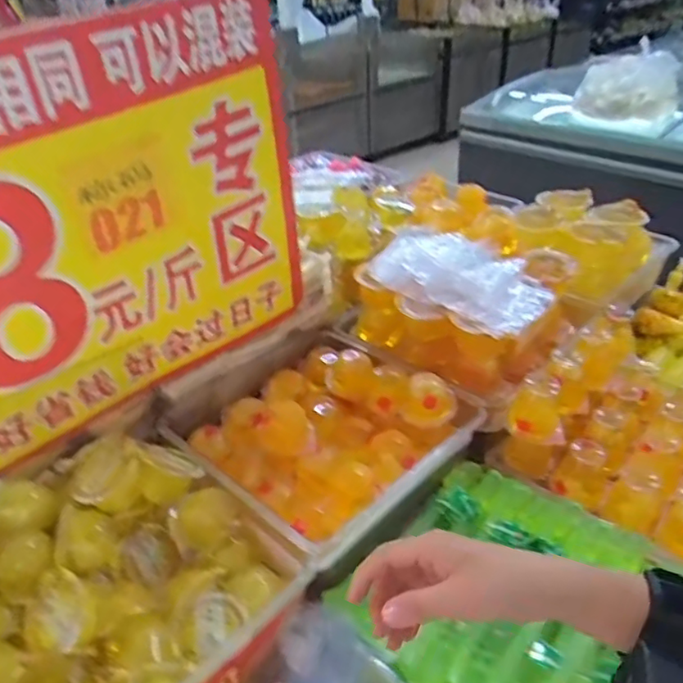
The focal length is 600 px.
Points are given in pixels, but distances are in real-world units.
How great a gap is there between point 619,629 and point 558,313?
2.022ft

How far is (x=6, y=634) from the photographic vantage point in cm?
53.8

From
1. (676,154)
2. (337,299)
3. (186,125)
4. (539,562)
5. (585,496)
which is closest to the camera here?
(539,562)

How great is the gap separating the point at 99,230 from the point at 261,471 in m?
0.36

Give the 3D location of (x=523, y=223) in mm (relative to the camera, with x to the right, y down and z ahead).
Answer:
(285, -184, 943)

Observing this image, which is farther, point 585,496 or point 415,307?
point 415,307

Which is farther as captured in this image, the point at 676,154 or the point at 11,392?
the point at 676,154

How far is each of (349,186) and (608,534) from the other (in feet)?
2.25

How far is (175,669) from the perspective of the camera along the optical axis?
52.0cm

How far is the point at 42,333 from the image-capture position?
0.56m

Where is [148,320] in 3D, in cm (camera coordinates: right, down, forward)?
(-20.5, -2.2, 64.1)

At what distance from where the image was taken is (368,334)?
3.020 feet

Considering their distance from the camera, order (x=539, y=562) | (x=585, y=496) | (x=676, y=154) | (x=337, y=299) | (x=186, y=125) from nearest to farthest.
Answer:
(x=539, y=562) → (x=186, y=125) → (x=585, y=496) → (x=337, y=299) → (x=676, y=154)

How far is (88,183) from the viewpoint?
51.8 cm

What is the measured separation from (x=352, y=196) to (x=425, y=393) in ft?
1.52

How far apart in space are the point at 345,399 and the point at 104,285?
349mm

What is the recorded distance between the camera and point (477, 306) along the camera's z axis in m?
0.77

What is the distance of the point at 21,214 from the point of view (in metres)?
0.49

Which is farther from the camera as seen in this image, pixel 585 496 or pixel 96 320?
pixel 585 496

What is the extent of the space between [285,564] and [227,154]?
420mm

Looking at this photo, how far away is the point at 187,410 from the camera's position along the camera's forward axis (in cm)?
78.5

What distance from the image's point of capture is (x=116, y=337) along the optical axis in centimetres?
62.4

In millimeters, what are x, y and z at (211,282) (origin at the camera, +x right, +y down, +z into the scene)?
(-148, -67, 685)
